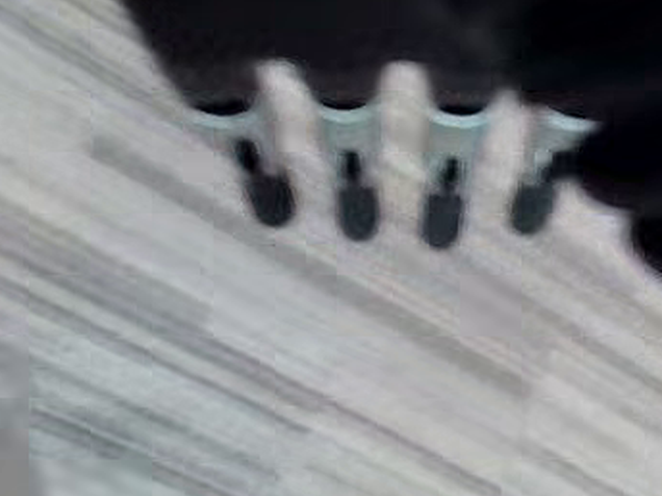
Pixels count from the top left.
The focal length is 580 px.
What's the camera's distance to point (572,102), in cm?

7.4

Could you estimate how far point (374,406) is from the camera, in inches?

24.4

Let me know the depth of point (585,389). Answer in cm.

69.9

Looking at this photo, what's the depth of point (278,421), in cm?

58.9

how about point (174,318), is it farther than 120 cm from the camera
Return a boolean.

False

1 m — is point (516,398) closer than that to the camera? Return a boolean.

True

